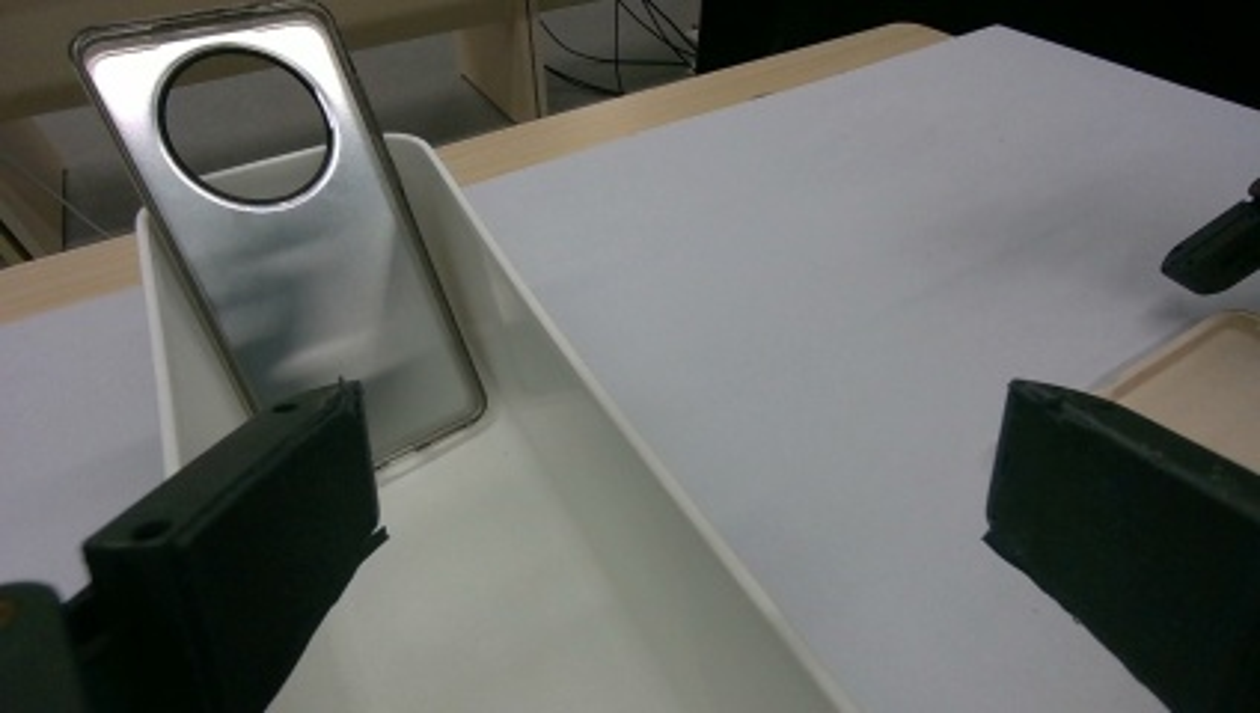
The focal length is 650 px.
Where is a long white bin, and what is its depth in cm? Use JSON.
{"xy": [554, 595], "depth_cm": 21.5}
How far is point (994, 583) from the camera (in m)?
0.220
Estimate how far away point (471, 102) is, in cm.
201.6
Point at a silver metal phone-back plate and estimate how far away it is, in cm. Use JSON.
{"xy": [313, 286], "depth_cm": 23.2}
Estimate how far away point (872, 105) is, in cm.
48.0
